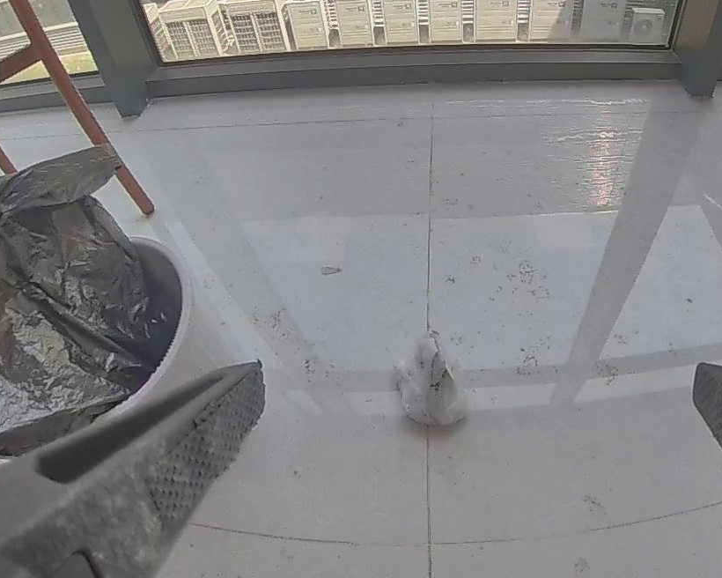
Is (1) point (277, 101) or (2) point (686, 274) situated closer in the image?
(2) point (686, 274)

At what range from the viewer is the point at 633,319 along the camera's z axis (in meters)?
0.609

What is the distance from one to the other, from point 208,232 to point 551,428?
25.86 inches

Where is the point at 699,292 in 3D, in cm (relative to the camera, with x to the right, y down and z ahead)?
(51.9, 3.6, 59.8)

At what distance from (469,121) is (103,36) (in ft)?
2.921

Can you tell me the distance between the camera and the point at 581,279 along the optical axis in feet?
2.168

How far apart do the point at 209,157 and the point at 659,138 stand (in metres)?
0.969

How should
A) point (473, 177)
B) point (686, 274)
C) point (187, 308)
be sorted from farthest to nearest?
point (473, 177), point (686, 274), point (187, 308)

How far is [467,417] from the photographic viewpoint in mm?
604

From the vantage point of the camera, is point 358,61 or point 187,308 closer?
point 187,308

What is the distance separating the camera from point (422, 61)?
3.150 feet

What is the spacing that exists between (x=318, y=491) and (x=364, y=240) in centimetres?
39.0

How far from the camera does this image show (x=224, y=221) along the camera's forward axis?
0.857 metres

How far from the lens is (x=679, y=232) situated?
659mm

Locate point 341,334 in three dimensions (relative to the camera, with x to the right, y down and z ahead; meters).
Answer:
(-0.030, 0.067, 0.701)

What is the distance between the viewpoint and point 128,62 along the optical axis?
41.05 inches

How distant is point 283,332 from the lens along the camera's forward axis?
721 mm

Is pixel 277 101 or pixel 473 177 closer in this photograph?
pixel 473 177

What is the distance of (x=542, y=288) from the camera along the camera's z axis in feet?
2.197

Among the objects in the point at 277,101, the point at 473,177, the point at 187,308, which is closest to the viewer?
the point at 187,308

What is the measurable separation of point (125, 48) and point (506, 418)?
1.167 metres

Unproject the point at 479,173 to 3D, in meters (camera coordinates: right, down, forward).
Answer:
(0.218, -0.212, 0.814)

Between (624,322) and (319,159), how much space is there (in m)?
0.638
